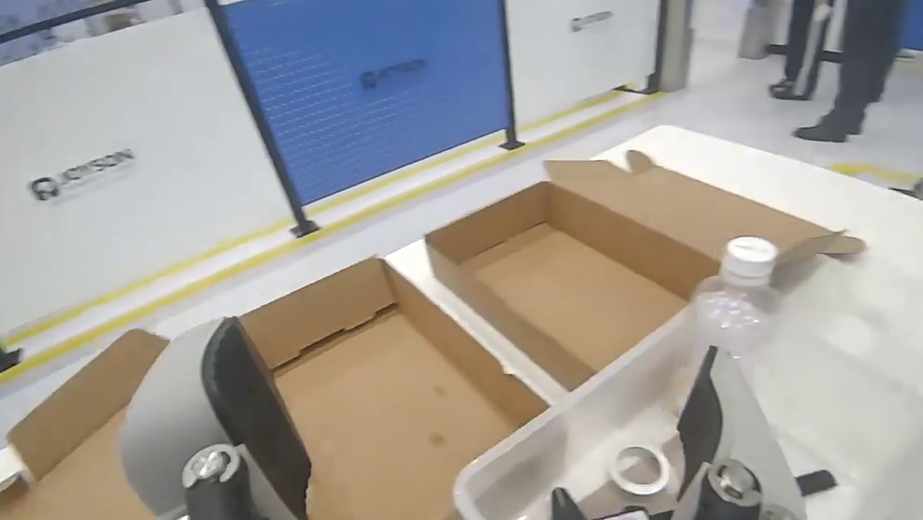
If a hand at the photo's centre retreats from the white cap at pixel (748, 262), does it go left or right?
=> left
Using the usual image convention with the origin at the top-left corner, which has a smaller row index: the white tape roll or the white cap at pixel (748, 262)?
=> the white cap
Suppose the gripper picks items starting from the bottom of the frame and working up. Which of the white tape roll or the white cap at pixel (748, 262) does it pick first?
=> the white tape roll
